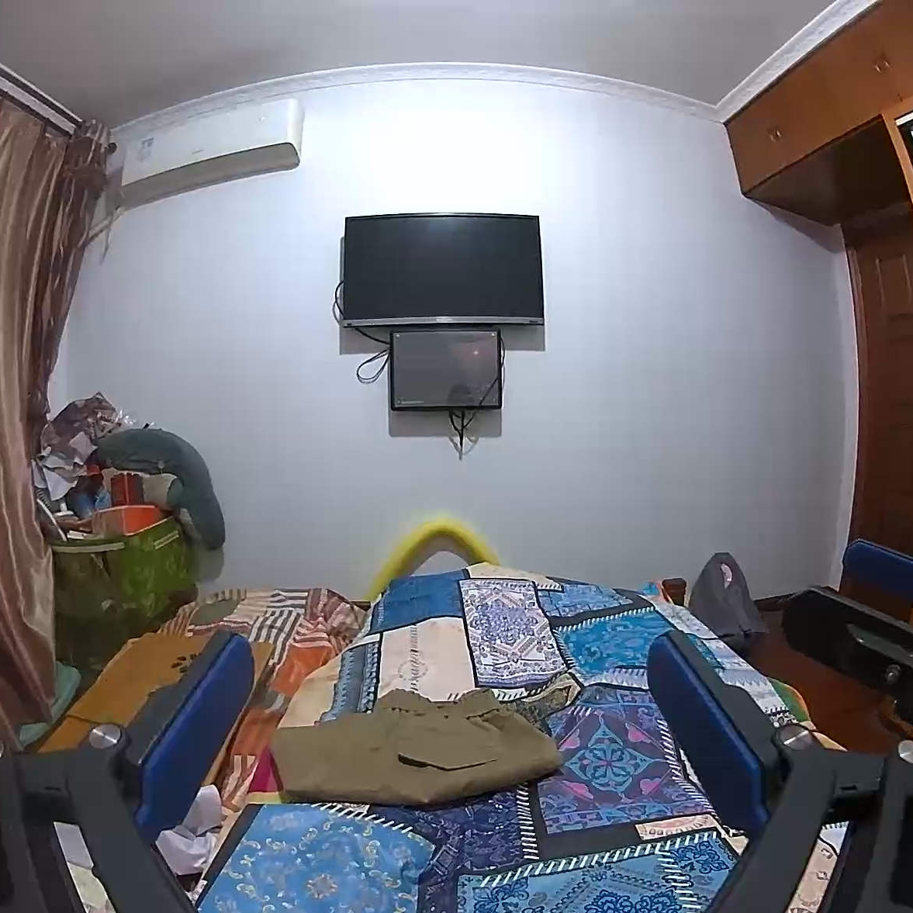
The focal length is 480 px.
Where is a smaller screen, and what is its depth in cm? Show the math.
Pixel: (445, 369)
Edges: (388, 371), (503, 371)
Span in pixels = 503 − 388 = 115 px
Real span ≈ 40.9 cm
Depth = focal length × real span / span in pixels = 480 × 40.9 / 115 = 170.7 cm
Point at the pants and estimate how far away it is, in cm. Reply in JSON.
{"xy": [418, 749], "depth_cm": 51.3}
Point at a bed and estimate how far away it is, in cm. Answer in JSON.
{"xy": [325, 869], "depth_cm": 33.8}
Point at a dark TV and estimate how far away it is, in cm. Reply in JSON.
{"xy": [441, 268], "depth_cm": 158.3}
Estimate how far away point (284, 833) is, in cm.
37.7
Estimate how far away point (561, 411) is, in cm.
176.9
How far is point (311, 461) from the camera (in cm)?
175.5
